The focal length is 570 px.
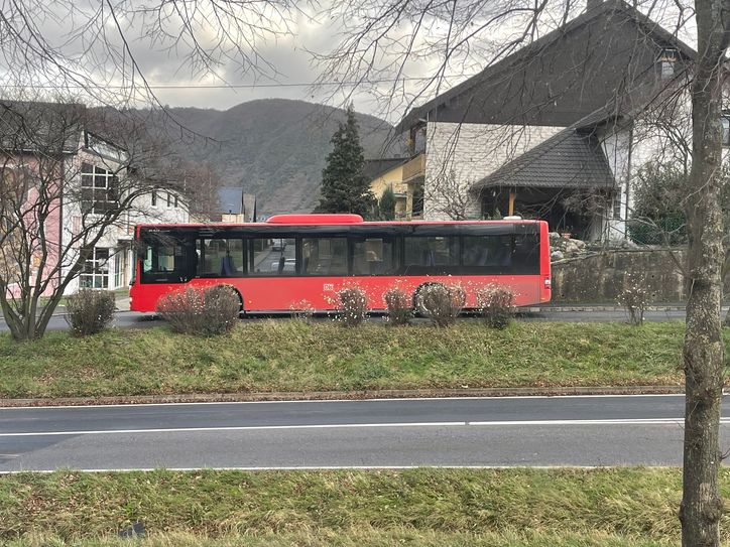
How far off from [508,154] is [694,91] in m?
1.52

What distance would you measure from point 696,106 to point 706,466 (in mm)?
1920

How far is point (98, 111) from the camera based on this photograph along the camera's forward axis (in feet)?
17.5

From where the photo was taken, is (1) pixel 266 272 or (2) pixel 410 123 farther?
(1) pixel 266 272

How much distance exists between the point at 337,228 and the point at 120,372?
26.1ft

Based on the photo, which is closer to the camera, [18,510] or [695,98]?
[695,98]

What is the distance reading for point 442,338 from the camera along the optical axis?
531 inches

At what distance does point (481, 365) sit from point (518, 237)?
20.5 feet

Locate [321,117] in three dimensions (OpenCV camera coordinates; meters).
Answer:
(-0.29, -1.02, 3.74)

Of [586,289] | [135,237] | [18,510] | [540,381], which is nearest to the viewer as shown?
[18,510]

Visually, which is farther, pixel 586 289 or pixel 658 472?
pixel 586 289

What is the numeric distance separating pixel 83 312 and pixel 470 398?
9219mm

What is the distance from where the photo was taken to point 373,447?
7.30 meters

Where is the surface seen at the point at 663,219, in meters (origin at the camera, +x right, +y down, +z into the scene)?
(9.84, -1.79, 18.92)

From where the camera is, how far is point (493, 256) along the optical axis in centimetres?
1775

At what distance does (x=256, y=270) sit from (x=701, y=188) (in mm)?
15676

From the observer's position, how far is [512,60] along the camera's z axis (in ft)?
12.1

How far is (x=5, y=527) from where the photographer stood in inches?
192

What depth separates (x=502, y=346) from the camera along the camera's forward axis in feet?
43.4

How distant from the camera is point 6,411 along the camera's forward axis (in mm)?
10445

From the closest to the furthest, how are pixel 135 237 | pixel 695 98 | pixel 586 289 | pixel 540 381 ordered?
1. pixel 695 98
2. pixel 540 381
3. pixel 135 237
4. pixel 586 289

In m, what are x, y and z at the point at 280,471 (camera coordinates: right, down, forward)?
(-0.89, 2.10, 6.08)

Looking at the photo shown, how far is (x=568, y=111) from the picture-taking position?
4.24 meters
